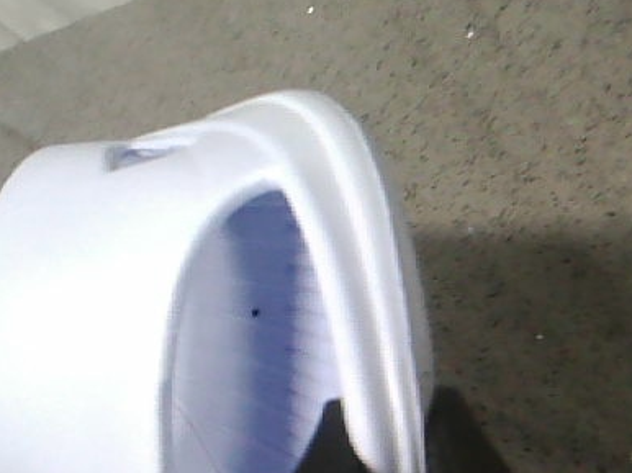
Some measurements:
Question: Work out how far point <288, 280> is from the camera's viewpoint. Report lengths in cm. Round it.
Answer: Close to 15 centimetres.

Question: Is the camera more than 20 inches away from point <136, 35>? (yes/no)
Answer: yes

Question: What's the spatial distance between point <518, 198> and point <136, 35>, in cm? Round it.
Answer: Around 43 centimetres.

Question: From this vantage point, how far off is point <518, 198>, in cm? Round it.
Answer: 33 centimetres, roughly.

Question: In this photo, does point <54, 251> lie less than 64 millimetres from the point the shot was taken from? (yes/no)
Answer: no

